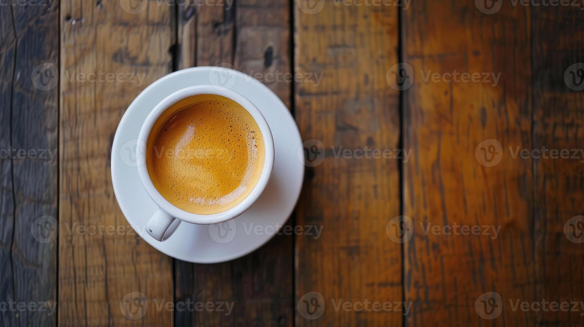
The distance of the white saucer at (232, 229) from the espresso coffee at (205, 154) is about 6cm.
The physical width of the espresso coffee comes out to 8cm.
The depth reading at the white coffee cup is 29cm.
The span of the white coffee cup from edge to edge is 8cm.
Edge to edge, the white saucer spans 13cm.
